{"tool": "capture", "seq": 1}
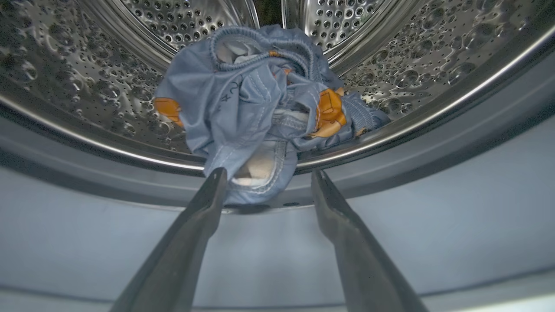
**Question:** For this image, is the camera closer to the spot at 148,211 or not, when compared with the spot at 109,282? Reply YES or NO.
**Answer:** NO

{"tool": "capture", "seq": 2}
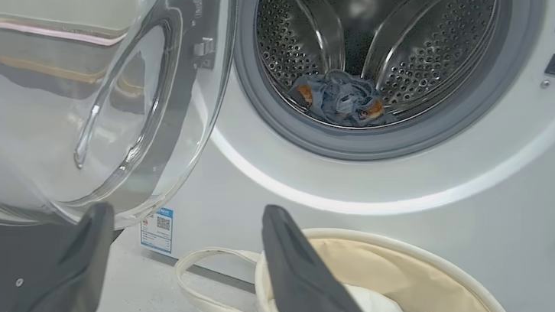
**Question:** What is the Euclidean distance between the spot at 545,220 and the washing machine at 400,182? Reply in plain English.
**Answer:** approx 6.8 inches

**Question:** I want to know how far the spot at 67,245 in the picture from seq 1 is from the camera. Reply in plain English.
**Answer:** Approximately 4.5 inches.

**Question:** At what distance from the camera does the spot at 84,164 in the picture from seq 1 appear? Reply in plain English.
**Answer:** Maybe 5.6 inches.

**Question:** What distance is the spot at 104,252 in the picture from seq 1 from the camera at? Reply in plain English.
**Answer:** Roughly 4.7 inches from the viewpoint.

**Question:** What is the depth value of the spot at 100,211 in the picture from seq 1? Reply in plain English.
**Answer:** Somewhere near 5.1 inches.

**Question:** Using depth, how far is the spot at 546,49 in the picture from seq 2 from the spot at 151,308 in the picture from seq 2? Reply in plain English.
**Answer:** My estimate is 25.7 inches.

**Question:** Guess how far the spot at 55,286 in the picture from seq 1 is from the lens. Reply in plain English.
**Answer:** It's about 4.0 inches away.

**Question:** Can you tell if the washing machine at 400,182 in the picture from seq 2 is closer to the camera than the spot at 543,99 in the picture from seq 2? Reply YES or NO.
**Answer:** NO

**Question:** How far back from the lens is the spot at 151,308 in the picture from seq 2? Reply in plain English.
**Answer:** Its depth is about 24.7 inches.

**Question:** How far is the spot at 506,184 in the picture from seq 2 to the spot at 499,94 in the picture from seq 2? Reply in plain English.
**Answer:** Estimated: 4.5 inches.

